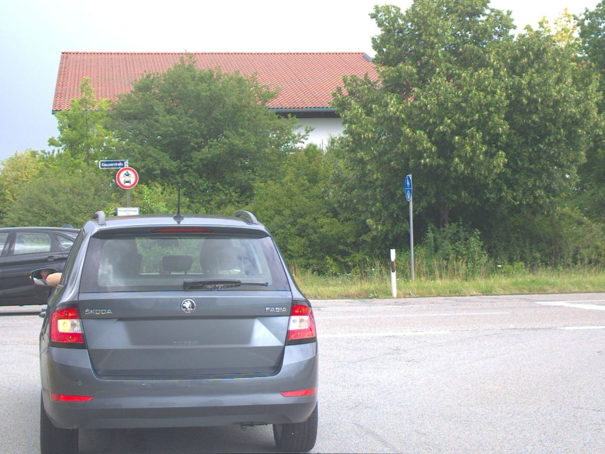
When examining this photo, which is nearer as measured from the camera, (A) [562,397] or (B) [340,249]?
(A) [562,397]

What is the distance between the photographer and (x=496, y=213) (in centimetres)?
3872

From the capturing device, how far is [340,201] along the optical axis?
128ft

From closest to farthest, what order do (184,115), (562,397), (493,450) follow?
(493,450)
(562,397)
(184,115)

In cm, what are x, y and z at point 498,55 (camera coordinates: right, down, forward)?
(549, -479, 3638)

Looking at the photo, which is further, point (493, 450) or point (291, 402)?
point (493, 450)

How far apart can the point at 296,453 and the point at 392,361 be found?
220 inches

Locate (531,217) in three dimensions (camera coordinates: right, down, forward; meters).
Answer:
(7.01, -0.28, 39.79)

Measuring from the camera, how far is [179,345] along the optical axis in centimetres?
704

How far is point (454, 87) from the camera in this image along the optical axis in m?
34.2

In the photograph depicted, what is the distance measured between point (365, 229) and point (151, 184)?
706cm

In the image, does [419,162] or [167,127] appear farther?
[167,127]

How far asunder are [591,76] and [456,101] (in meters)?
10.7

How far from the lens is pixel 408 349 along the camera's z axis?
1397 centimetres

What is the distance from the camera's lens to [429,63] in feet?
123

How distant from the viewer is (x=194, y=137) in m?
41.8

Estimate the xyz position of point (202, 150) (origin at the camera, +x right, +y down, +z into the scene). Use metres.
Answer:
(-3.28, -2.50, 42.41)

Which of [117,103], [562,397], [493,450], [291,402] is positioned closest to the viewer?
[291,402]

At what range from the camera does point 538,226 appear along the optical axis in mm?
40436

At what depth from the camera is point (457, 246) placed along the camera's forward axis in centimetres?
3478

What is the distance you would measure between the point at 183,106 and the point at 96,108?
5337 mm

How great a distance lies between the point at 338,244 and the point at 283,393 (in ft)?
99.9

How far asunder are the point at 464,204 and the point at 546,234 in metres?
5.68
